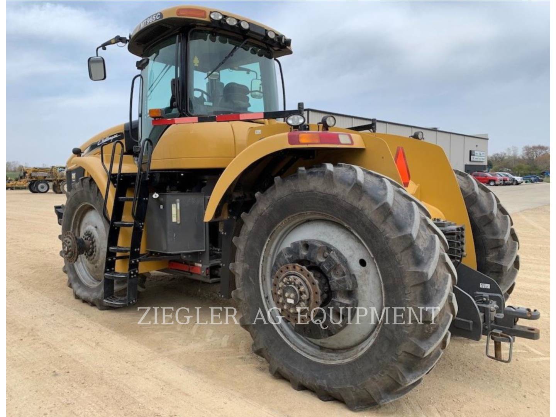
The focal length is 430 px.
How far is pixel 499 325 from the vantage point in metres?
2.76

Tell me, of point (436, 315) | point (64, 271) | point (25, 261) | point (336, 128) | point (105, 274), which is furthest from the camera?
point (25, 261)

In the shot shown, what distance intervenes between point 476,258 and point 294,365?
74.1 inches

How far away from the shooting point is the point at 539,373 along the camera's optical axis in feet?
10.4

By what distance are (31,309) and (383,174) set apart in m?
4.10

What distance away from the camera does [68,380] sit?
10.2 feet

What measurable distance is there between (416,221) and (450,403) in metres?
1.24

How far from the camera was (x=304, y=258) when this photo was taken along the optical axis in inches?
114

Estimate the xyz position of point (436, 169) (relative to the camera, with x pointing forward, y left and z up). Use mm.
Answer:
(3598, -1320, 323)

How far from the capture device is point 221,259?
3.73m

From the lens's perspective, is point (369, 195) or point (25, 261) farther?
point (25, 261)

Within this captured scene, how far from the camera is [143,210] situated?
4.20 metres

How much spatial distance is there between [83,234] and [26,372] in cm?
202

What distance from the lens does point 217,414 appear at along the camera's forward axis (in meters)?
2.67

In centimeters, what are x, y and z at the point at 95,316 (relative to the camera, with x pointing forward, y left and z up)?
(455, 192, -113)

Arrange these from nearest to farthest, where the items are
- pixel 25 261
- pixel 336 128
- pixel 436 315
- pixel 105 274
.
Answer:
pixel 436 315 → pixel 336 128 → pixel 105 274 → pixel 25 261

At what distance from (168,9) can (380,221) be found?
2968 millimetres

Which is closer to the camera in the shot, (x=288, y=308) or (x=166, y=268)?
(x=288, y=308)

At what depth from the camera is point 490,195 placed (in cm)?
386

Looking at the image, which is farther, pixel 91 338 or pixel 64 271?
pixel 64 271

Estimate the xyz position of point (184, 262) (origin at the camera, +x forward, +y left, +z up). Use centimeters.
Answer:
(430, 93, -54)

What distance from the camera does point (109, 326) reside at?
167 inches

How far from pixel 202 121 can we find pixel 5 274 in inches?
170
